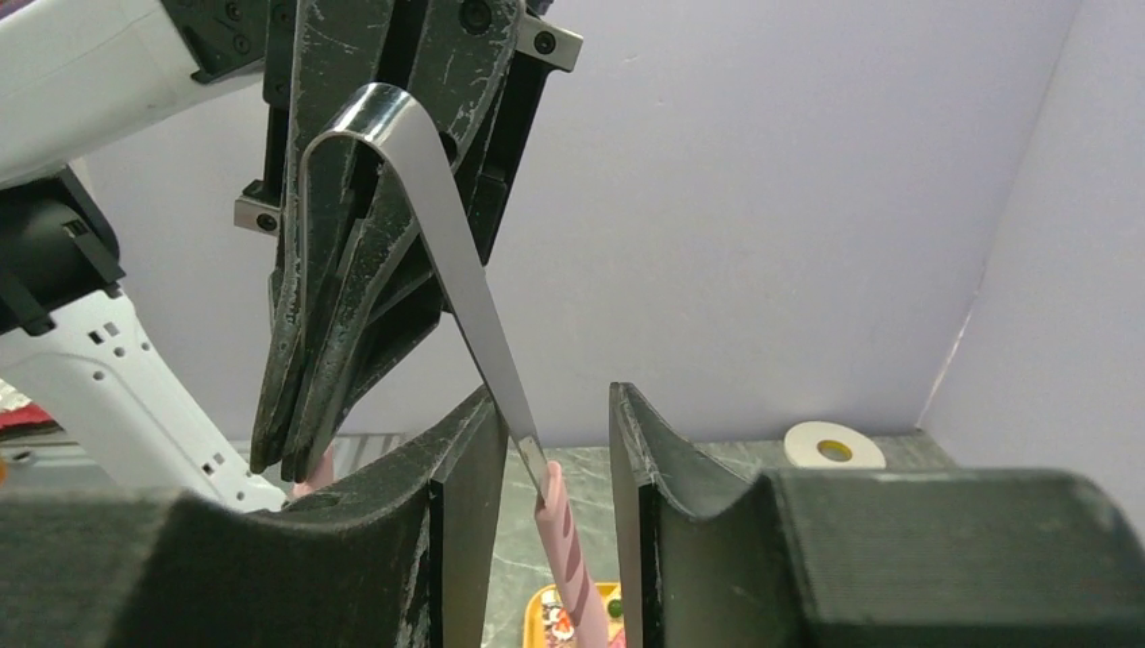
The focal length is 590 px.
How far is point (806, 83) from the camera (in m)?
0.597
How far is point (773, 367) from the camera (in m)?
0.756
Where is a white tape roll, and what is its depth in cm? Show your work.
Position in the image: (824, 444)
Endpoints: (783, 444), (876, 446)
Size in pixels = sqrt((876 - 783)**2 + (446 - 444)**2) = 93 px
Actual size ~ 12.1 cm
Depth = focal length * actual size / size in pixels = 590 * 12.1 / 93 = 76.8 cm
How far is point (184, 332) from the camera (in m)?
0.670
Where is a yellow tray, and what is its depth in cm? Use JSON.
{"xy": [535, 624], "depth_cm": 51.4}
